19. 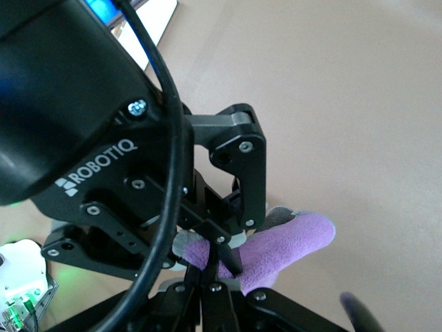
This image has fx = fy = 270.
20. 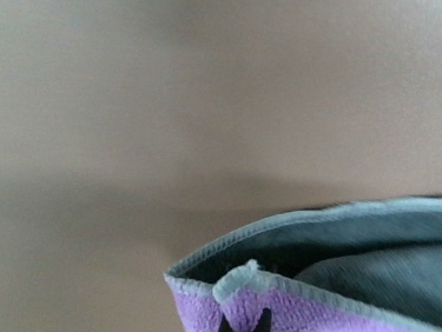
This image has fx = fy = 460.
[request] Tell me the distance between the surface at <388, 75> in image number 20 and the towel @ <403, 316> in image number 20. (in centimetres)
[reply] about 10.3 cm
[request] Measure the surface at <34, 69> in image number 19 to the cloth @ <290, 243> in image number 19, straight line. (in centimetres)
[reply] about 15.3 cm
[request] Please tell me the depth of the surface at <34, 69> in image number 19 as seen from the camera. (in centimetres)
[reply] about 8.3 cm
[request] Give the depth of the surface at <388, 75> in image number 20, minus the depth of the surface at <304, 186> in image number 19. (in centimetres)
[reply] -32.2 cm
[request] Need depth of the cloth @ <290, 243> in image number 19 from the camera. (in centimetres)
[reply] about 16.7 cm
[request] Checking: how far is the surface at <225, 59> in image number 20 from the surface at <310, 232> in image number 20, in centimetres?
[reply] about 8.4 cm
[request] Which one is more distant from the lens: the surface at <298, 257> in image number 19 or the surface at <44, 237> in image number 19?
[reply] the surface at <44, 237> in image number 19
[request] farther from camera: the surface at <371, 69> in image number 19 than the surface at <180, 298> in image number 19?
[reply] yes
